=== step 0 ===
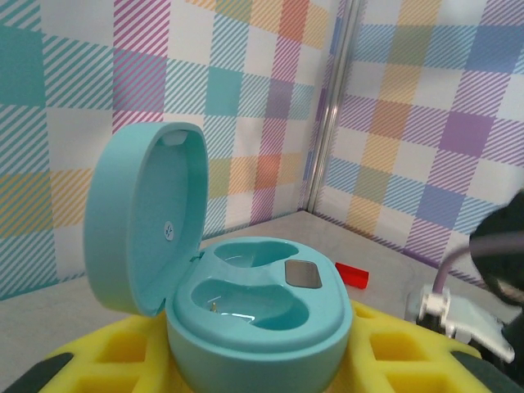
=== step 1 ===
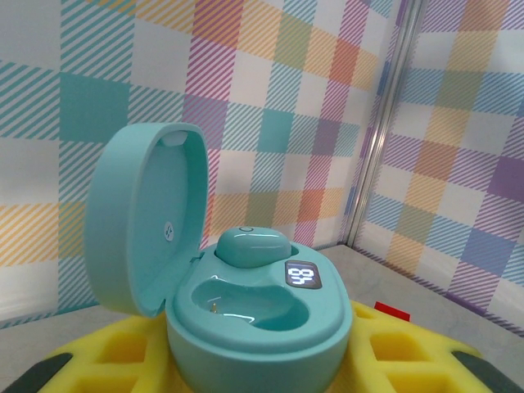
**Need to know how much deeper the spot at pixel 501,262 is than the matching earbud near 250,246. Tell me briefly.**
By about 64.4 cm.

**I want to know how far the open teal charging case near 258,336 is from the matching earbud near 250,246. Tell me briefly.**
roughly 3.2 cm

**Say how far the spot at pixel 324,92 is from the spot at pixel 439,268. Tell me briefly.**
About 53.6 cm apart.

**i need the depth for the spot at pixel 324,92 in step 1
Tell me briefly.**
73.5 cm from the camera.

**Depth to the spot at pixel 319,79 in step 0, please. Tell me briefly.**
The spot at pixel 319,79 in step 0 sits about 84.8 cm away.

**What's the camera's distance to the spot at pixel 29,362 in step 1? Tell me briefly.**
I'd estimate 38.5 cm.

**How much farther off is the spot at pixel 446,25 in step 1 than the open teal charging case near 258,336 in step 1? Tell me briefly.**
Depth difference is 73.1 cm.

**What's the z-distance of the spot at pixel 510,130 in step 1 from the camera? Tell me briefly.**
I'd estimate 70.3 cm.

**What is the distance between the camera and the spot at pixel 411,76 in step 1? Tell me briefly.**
Its depth is about 85.3 cm.

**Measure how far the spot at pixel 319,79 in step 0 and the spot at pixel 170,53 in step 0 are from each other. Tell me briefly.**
Best guess: 45.5 cm.

